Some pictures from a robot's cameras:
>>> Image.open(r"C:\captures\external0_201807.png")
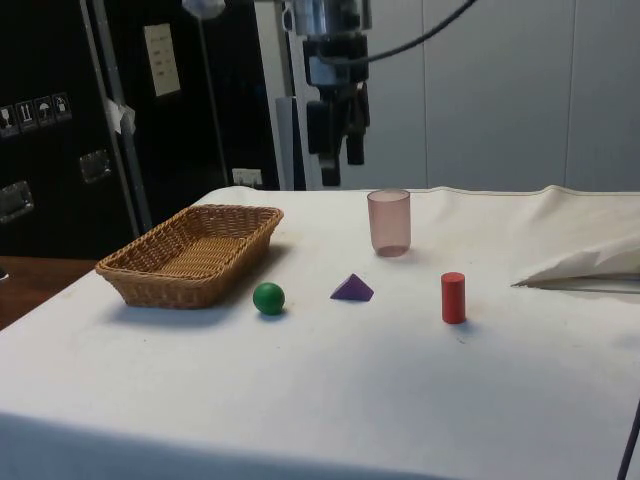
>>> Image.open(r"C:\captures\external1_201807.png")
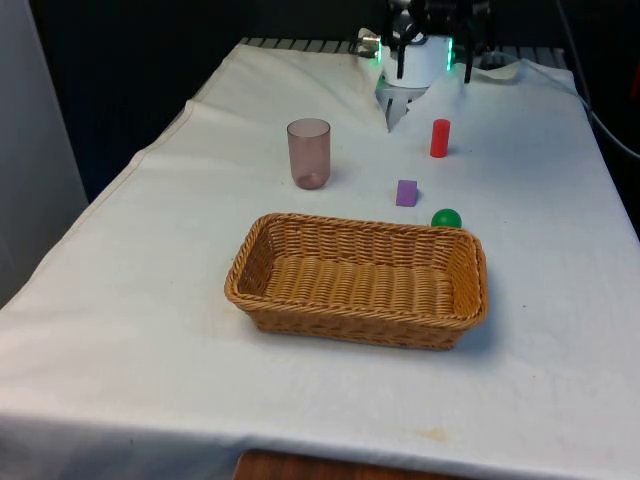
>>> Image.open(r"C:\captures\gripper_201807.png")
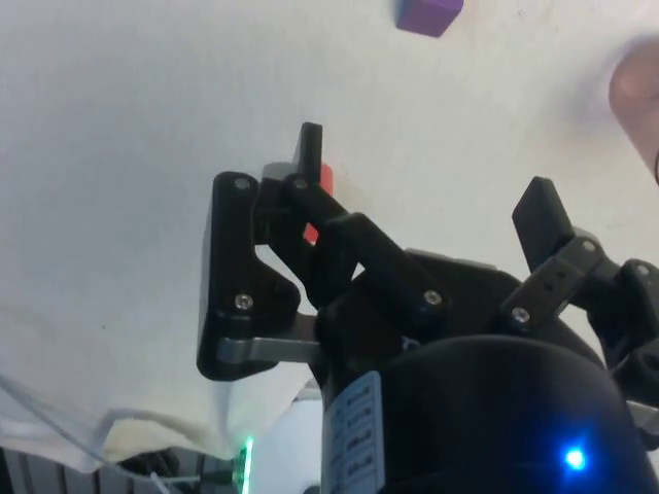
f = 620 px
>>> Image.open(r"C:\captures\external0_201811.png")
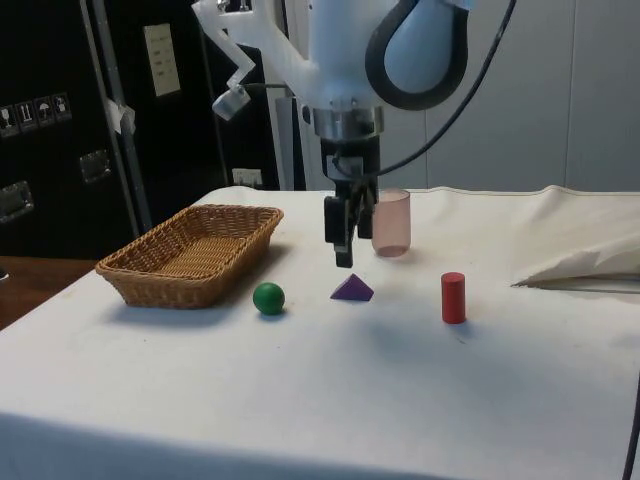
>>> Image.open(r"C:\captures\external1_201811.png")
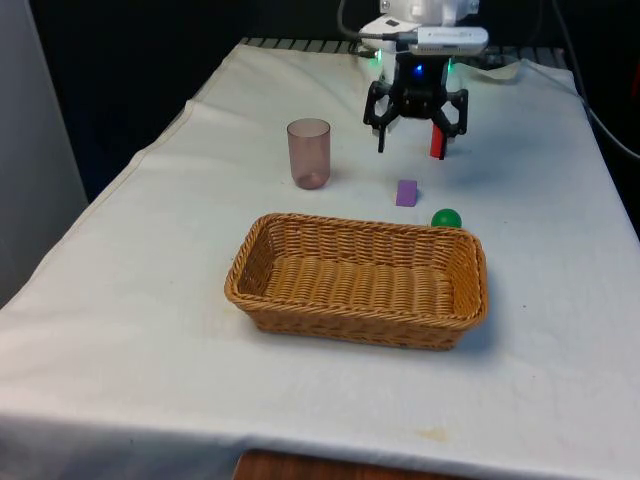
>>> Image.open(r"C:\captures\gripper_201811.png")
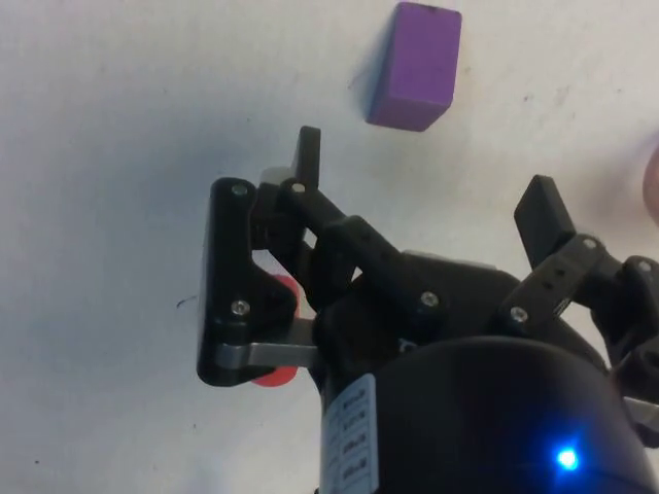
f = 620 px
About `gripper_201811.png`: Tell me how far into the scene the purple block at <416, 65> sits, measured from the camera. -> Roughly 0.265 m.
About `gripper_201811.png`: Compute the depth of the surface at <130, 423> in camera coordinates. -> That's 0.453 m.
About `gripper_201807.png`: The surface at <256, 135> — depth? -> Roughly 0.446 m from the viewpoint.
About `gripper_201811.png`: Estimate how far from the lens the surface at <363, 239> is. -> The camera is 0.155 m from the surface at <363, 239>.
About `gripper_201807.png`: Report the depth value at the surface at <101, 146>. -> Close to 0.453 m.
